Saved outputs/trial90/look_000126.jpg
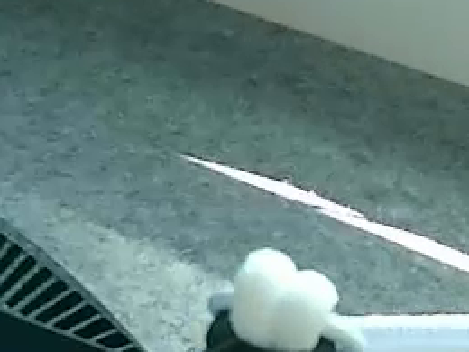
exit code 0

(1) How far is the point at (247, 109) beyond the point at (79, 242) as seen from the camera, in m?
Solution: 0.10 meters
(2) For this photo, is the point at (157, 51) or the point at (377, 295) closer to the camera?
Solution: the point at (377, 295)
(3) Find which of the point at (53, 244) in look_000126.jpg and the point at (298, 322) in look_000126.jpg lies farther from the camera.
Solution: the point at (53, 244) in look_000126.jpg
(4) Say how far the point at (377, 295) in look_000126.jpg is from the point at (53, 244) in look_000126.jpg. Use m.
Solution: 0.15 meters
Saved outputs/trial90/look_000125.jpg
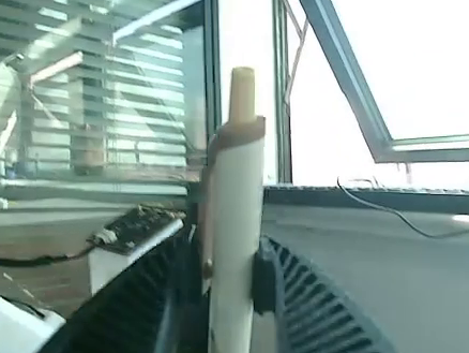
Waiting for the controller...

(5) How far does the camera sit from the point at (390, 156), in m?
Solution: 1.04 meters
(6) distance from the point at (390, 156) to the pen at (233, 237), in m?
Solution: 0.99 meters
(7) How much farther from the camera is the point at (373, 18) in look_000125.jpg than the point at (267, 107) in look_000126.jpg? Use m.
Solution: 0.44 meters
